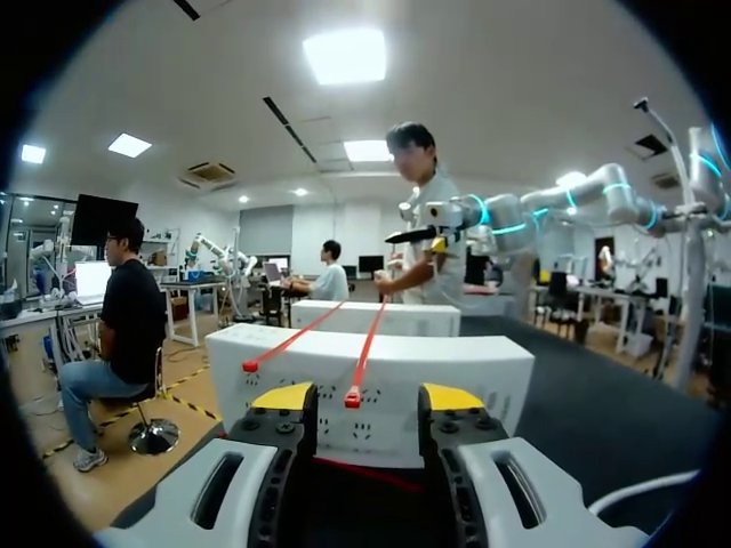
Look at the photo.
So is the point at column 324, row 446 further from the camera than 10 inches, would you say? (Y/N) N
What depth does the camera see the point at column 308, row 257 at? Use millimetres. Approximately 5413 millimetres
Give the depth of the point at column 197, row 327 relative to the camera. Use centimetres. Approximately 314 centimetres
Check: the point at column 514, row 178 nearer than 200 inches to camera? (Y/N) Y
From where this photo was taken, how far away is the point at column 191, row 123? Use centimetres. Approximately 175 centimetres
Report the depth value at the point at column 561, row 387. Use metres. Approximately 0.27 metres
